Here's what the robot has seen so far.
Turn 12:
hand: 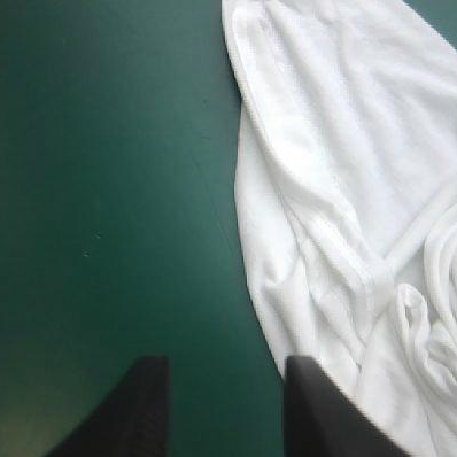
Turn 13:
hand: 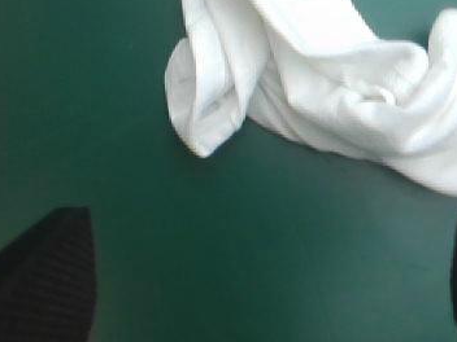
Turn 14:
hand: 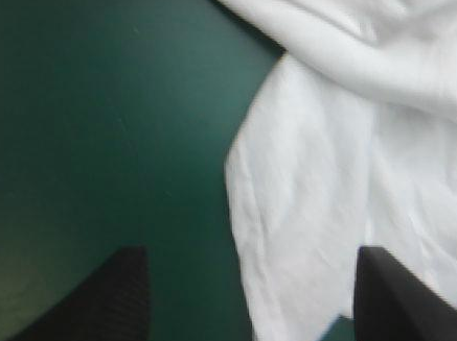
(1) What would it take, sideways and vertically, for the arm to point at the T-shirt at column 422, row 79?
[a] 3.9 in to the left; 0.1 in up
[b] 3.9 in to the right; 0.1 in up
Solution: [b]
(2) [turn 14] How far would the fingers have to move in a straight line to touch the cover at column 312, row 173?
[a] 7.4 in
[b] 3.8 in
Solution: [a]
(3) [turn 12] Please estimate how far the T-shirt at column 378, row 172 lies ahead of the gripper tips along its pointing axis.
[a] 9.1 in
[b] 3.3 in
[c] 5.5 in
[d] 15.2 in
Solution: [a]
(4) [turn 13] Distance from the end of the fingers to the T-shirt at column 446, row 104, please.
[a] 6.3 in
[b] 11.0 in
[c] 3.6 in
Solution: [a]
